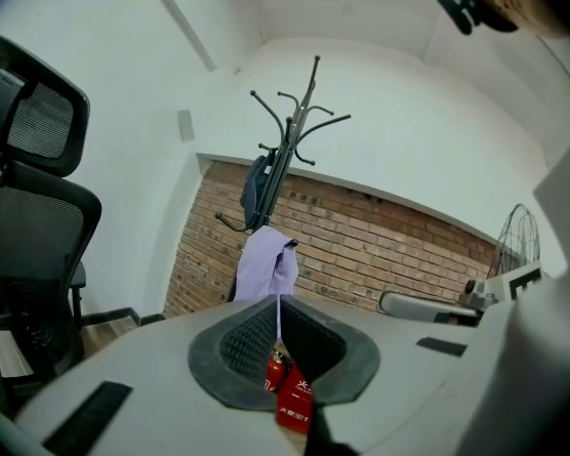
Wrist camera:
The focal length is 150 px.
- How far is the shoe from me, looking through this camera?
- No shoe visible
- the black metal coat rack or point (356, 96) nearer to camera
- The black metal coat rack
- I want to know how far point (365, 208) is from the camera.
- 829 mm
